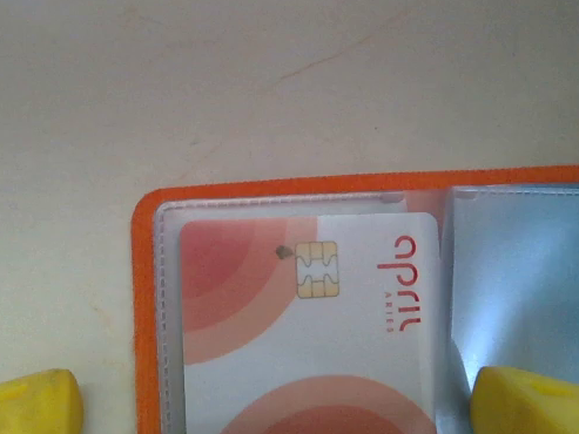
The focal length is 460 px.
claw tip to the pale credit card at x=314, y=386 distance	1.0 cm
